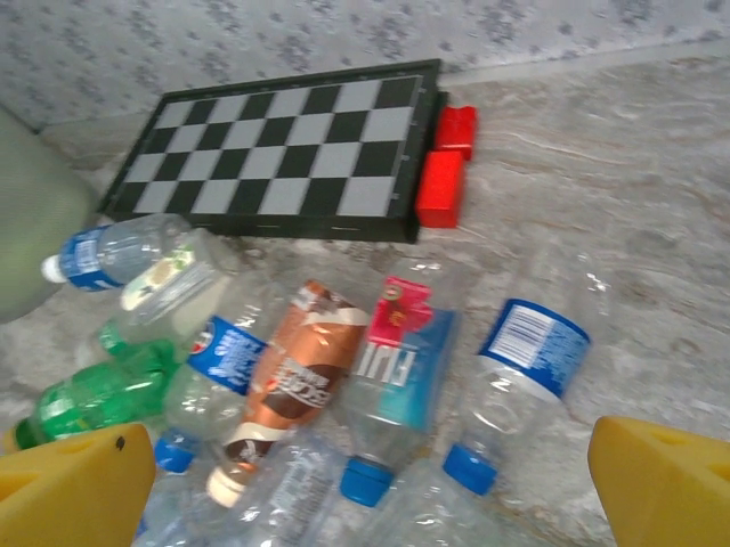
**Turn this photo upside down. Is the brown-label bottle near [297, 382] then to the right or left of the gripper?**
right

**If this photo were turned upside down, would the blue-label bottle near [519, 365] show up to the right or left of the brown-label bottle near [297, 382]?**
left

